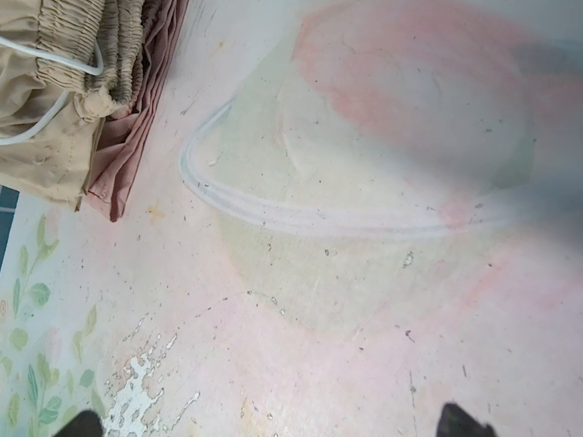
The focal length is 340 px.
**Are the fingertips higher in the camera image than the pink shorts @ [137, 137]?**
No.

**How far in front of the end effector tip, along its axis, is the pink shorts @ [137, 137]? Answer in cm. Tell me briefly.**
The axial distance from the jaws to the pink shorts @ [137, 137] is 26.4cm.

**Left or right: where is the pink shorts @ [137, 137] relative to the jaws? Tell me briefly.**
The pink shorts @ [137, 137] lies to the gripper's left.

